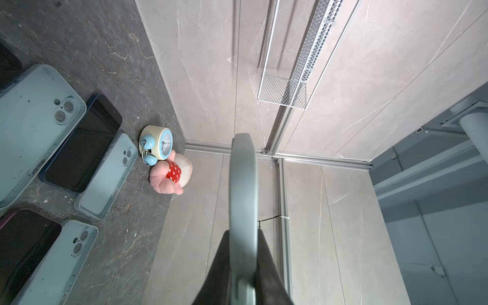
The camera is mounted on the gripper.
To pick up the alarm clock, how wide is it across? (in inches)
approx. 3.7 inches
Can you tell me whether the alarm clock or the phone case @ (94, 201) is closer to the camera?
the phone case
